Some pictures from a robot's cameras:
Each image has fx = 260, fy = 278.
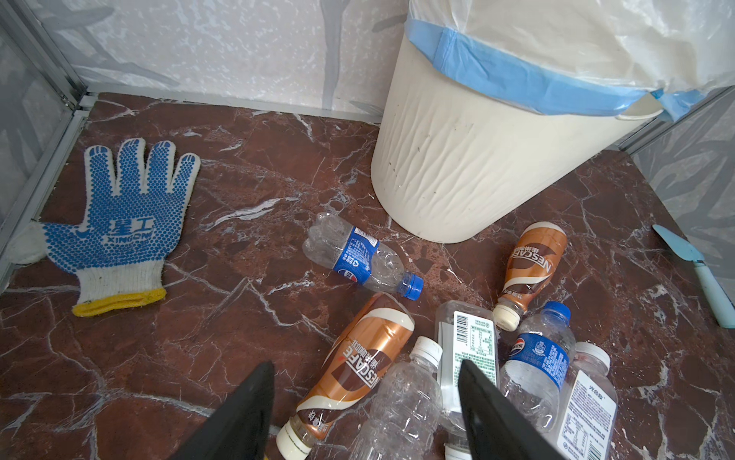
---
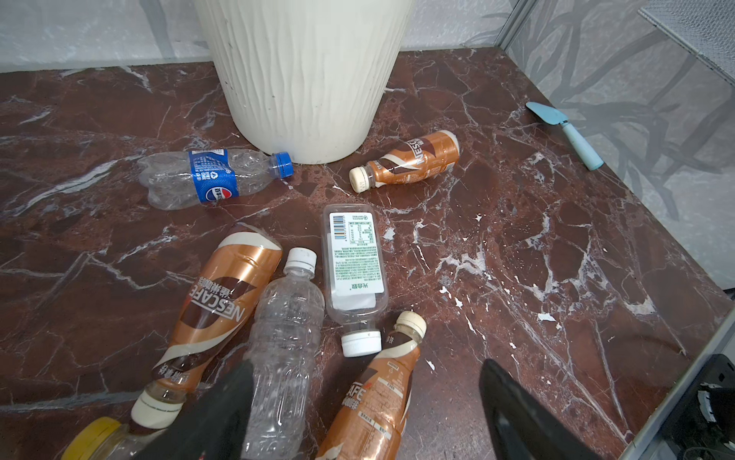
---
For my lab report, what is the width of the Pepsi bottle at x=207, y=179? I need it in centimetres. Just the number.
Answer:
5.6
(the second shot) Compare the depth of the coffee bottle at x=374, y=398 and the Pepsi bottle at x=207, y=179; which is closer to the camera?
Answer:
coffee bottle
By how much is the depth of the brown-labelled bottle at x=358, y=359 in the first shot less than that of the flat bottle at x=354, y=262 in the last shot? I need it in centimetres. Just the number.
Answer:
3.8
